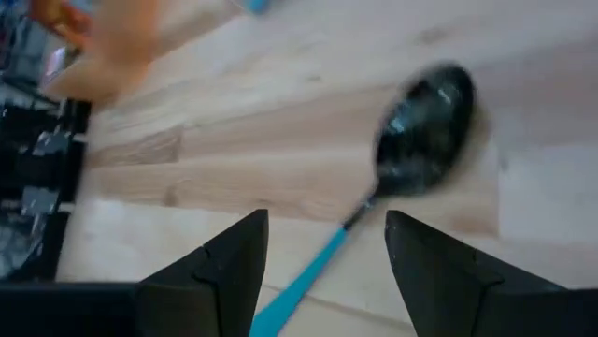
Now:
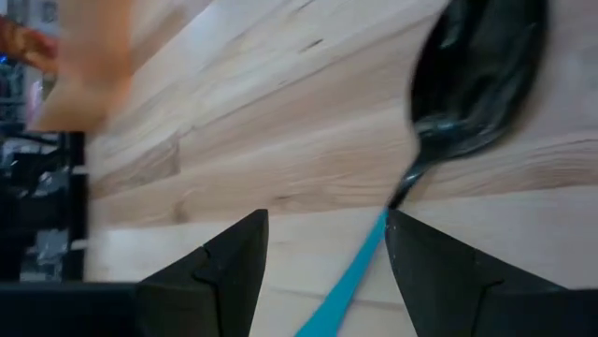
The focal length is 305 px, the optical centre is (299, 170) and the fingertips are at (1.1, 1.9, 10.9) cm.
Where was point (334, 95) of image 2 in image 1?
[321, 125]
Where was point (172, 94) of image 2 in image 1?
[185, 89]
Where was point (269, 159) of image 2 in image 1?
[259, 166]
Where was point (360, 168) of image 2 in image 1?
[330, 189]
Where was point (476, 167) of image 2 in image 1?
[415, 207]
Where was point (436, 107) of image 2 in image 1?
[392, 155]
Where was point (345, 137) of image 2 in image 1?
[323, 162]
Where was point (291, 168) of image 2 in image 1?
[275, 177]
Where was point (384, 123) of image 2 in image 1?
[355, 158]
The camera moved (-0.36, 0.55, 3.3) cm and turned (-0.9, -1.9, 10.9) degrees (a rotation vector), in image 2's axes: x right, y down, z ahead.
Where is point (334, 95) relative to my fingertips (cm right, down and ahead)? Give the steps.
Same point in image 1: (321, 125)
Lens distortion: small
Corrected for the turn = (321, 125) rotated by (0.9, 1.9, -10.9) degrees = (322, 116)
Disparity in y = 116 - 95 = 21 px
Pixels from centre = 116 - 170 = -54 px
Depth = (focal length × move down - pixels from centre × move ahead) / disparity = (305 × 0.55 - (-54) × 3.3) / 21 = (167.75 - (-178.2)) / 21 = 345.95 / 21 = 16.5 cm
Right of the camera = (x - centre x) × depth / focal length = (334 - 299) × 16.5 / 305 = 1.9 cm
Down from the camera = (y - centre y) × depth / focal length = (95 - 170) × 16.5 / 305 = -4.1 cm
From the fingertips = (right, down, depth) - fingertips = (1.9, -4.1, 16.5) - (1.1, 1.9, 10.9) = (0.8, -6.0, 5.6) cm
Would the fingertips close on that exact spot? no
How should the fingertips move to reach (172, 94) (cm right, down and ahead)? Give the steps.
Same point in image 1: (185, 89)
Lens distortion: small
Corrected for the turn = (185, 89) rotated by (0.9, 1.9, -10.9) degrees = (182, 107)
Disparity in y = 107 - 94 = 13 px
Pixels from centre = 107 - 170 = -63 px
Depth = (focal length × move down - pixels from centre × move ahead) / disparity = (305 × 0.55 - (-63) × 3.3) / 13 = (167.75 - (-207.9)) / 13 = 375.65 / 13 = 28.9 cm
Right of the camera = (x - centre x) × depth / focal length = (172 - 299) × 28.9 / 305 = -12.0 cm
Down from the camera = (y - centre y) × depth / focal length = (94 - 170) × 28.9 / 305 = -7.2 cm
From the fingertips = (right, down, depth) - fingertips = (-12.0, -7.2, 28.9) - (1.1, 1.9, 10.9) = (-13.1, -9.1, 18.0) cm
Would the fingertips close on that exact spot? no
